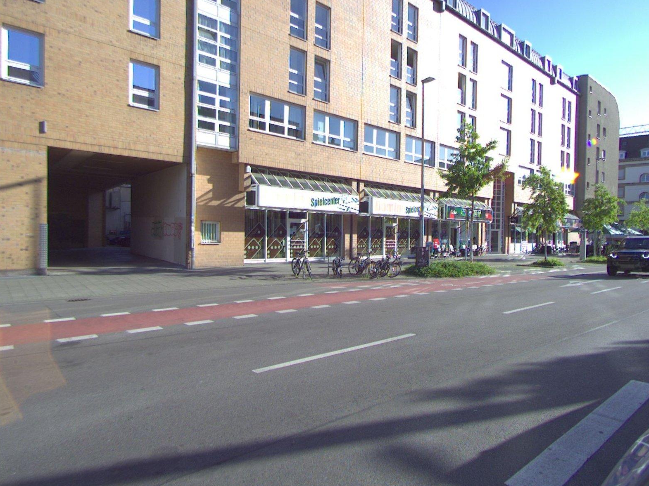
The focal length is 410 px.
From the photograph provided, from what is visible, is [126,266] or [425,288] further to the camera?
[126,266]

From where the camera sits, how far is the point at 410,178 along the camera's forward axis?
2699 centimetres

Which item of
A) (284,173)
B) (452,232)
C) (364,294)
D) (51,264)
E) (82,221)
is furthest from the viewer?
(452,232)

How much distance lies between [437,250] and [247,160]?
56.7 feet

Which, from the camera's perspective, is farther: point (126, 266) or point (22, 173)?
point (126, 266)

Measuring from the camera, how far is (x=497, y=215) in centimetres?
3725

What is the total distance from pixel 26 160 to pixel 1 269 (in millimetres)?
3528

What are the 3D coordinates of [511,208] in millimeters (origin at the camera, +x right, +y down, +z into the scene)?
(16905, -2984, 37257)

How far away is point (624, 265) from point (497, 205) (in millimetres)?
18159

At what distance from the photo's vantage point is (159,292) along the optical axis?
1174cm

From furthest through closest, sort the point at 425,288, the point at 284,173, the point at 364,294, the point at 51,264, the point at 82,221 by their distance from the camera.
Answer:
the point at 82,221, the point at 284,173, the point at 51,264, the point at 425,288, the point at 364,294

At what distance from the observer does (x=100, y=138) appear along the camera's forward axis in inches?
589

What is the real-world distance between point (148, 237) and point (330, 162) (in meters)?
10.3

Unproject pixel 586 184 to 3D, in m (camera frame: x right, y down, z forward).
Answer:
(29.82, -6.49, 47.10)

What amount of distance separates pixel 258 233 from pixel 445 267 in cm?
915

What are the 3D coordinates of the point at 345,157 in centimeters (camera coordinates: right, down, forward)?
(115, -462, 2306)

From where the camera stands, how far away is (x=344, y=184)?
23233 millimetres

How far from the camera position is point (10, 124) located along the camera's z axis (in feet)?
43.5

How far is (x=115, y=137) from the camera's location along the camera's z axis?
15327 millimetres

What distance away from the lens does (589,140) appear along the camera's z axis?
47054 mm

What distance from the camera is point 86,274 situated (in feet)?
46.5

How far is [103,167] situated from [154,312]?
13902 mm
